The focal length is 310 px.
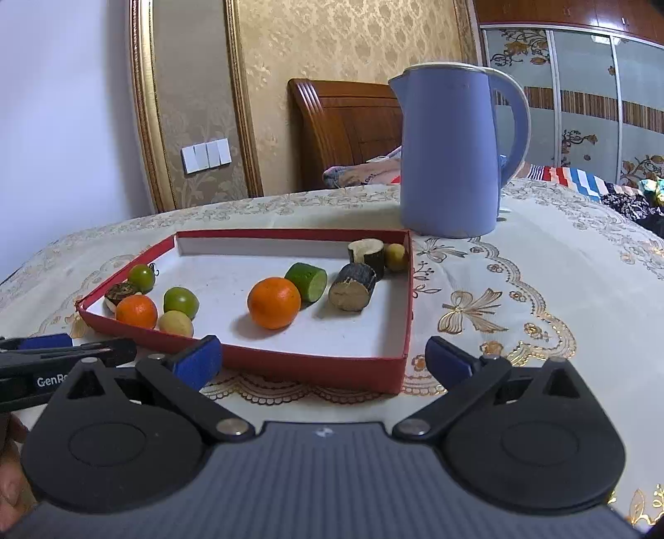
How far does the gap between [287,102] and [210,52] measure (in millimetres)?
407

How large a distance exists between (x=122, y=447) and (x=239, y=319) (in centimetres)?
22.9

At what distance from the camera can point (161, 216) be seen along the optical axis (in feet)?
2.10

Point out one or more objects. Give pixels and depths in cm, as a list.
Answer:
- blue kettle [452,154]: 34.7 cm
- red tray [291,365]: 18.4 cm
- green fruit [181,302]: 26.0 cm

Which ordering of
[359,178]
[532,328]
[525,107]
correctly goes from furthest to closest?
[359,178] > [525,107] > [532,328]

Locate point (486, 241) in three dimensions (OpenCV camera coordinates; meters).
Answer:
(0.211, -0.027, 0.359)

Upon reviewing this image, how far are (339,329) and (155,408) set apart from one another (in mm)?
195

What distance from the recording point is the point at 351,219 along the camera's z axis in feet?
1.56

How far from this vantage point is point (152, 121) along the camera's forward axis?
2.574 feet

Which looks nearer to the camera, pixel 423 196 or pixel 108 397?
pixel 108 397

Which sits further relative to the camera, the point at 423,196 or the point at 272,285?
the point at 423,196

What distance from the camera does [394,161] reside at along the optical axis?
1265 millimetres

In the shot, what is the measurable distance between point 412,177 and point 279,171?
91.1cm

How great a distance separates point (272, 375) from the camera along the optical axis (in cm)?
19.8

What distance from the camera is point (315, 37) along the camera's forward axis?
1.15 meters

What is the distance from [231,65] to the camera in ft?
2.98

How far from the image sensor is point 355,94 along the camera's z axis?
52.06 inches

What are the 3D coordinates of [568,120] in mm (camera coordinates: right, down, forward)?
(2568, -1483, 2206)
